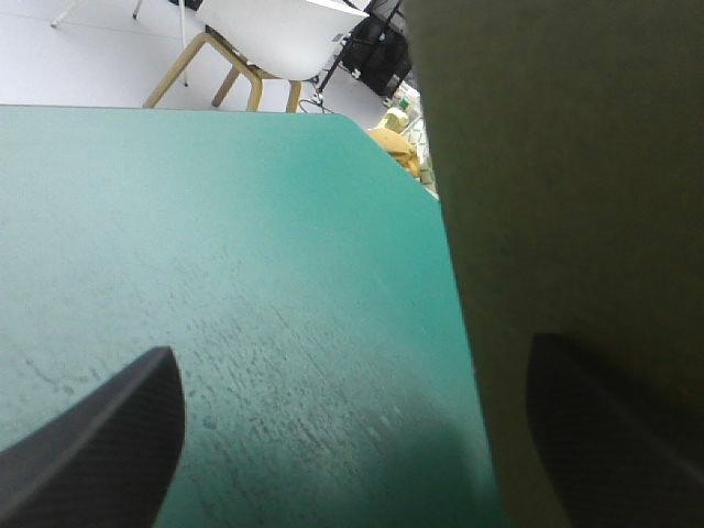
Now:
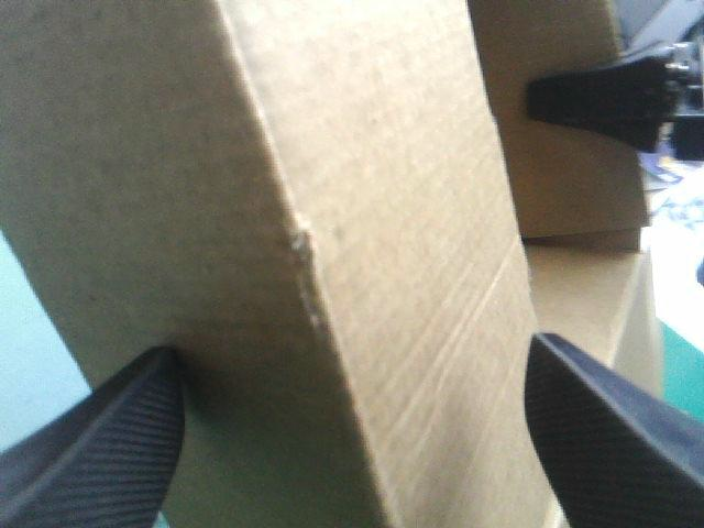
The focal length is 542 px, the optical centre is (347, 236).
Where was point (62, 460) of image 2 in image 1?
on the gripper
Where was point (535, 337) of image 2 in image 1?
moved
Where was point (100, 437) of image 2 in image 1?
on the gripper
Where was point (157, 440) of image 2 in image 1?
on the gripper
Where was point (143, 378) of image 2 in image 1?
on the gripper
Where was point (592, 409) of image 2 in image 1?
on the gripper
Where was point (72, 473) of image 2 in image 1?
on the gripper
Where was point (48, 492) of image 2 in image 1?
on the gripper
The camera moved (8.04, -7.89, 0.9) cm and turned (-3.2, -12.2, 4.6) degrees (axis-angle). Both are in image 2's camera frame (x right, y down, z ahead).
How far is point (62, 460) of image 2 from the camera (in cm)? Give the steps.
In image 1: it moves with the camera, so can't triangulate
Estimated depth ≈ 7.5 cm
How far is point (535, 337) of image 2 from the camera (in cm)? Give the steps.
In image 1: it moved, so can't triangulate
Estimated depth ≈ 11.6 cm
